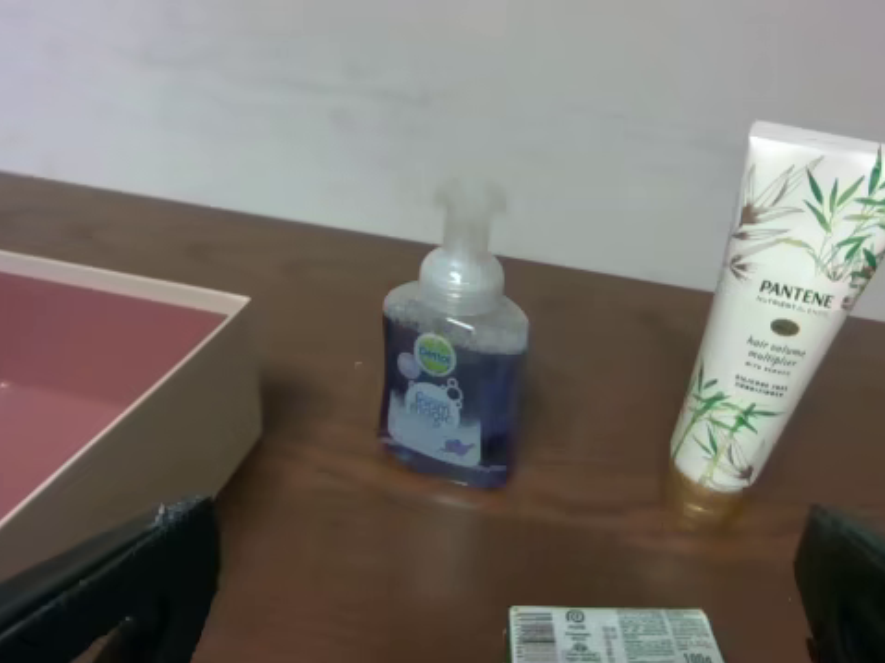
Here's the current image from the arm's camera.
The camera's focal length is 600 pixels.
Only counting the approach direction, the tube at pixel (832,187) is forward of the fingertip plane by 18 cm.
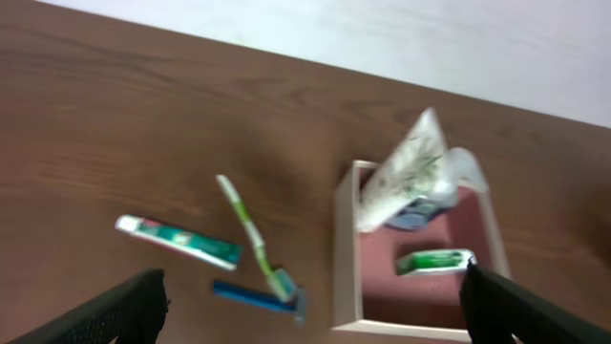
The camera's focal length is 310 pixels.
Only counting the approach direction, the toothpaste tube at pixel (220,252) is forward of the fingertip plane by 23 cm.
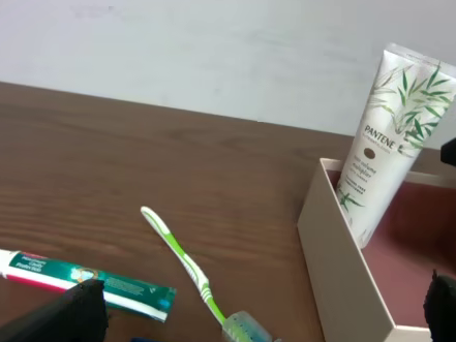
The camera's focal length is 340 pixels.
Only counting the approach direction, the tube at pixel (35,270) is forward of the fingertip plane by 12 cm.
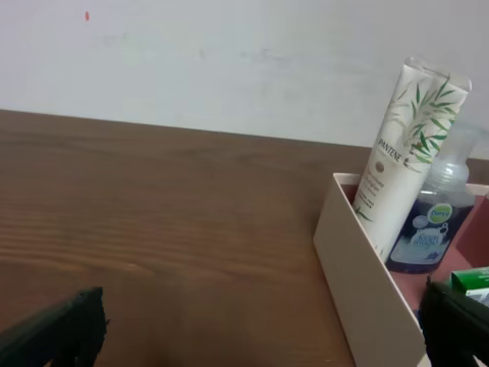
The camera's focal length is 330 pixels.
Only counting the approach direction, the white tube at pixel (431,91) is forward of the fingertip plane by 18 cm.
